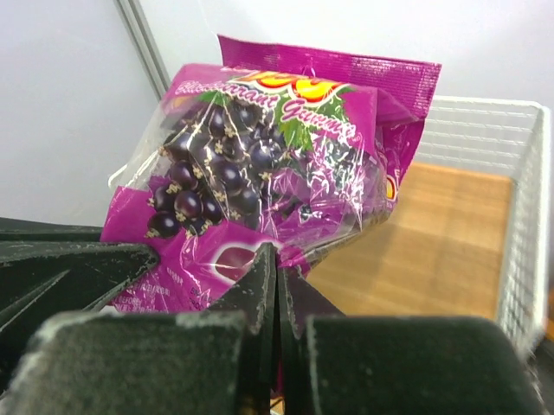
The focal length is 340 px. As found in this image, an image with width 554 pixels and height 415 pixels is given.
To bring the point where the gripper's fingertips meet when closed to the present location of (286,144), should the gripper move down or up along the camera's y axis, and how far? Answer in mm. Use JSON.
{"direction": "up", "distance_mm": 47}

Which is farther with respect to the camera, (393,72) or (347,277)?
(347,277)

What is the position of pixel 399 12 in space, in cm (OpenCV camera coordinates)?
(14.5, -24.3, 41.0)

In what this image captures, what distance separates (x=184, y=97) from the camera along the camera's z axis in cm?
16.1

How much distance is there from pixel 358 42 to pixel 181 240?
41.9 cm

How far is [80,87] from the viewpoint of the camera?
59.3 centimetres

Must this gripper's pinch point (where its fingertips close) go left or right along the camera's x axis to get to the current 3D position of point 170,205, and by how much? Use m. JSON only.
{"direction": "left", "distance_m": 0.048}

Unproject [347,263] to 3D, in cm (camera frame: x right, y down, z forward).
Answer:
(5.1, 4.0, 26.0)

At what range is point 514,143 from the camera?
0.946 feet

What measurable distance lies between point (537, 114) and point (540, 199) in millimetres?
109

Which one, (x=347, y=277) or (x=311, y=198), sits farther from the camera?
(x=347, y=277)

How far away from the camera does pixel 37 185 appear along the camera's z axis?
0.576m

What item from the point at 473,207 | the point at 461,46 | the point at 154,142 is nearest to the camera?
the point at 154,142

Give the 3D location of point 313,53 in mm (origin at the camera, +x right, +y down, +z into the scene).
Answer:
(17, -79, 169)

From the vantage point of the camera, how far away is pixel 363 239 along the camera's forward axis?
0.903 ft

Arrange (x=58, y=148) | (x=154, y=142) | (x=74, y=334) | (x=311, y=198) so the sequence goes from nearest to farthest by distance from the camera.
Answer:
1. (x=74, y=334)
2. (x=311, y=198)
3. (x=154, y=142)
4. (x=58, y=148)

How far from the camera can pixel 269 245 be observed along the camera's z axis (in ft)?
0.449

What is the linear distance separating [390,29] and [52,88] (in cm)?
53.5

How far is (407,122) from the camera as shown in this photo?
0.161 m

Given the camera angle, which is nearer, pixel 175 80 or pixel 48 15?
pixel 175 80

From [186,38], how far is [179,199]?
56.6cm

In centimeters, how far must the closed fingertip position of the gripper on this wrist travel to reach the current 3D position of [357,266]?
12.5

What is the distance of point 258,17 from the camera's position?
51.0cm

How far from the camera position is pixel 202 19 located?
0.563 m

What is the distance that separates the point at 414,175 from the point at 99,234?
0.893 ft

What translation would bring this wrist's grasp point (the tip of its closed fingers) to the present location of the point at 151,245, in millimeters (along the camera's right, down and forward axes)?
(-58, -4, 8)

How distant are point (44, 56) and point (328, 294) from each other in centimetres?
59.1
